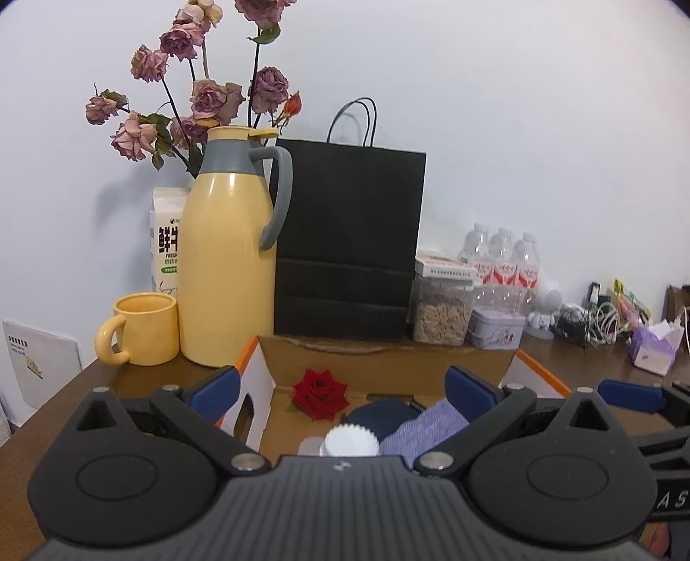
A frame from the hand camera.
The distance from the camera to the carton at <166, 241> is 44 centimetres.
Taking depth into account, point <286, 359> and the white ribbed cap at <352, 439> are 17 centimetres apart.
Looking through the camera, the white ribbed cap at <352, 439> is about 20 centimetres away.
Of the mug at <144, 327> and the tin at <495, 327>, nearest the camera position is the mug.
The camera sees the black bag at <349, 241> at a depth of 52 centimetres.
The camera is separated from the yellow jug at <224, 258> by 37 centimetres.
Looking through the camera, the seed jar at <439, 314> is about 54 centimetres away.
